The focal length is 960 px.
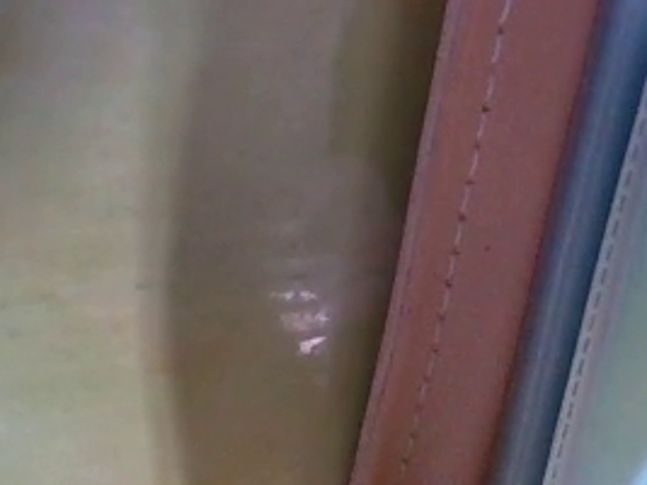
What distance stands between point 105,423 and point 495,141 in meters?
0.04

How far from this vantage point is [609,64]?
79 millimetres

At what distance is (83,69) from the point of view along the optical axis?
6.2cm

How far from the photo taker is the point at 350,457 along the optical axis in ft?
0.28

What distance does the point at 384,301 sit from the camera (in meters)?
0.08

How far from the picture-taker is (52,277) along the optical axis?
66 mm

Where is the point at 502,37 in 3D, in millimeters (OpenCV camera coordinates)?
(14, -16, 74)

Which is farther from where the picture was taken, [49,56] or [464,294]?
[464,294]

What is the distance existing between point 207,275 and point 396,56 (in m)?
0.02

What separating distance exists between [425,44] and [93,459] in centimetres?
4.0

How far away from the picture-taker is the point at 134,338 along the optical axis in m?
0.07

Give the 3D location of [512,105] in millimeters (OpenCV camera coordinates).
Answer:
(15, -11, 77)

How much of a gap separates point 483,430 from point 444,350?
0.01m

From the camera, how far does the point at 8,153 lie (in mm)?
61

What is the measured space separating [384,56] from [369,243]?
15mm

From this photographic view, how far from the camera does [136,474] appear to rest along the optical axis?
0.07 metres

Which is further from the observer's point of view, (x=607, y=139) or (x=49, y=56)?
(x=607, y=139)

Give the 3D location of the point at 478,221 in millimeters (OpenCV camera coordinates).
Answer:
(13, -2, 79)

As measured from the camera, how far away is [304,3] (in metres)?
0.07
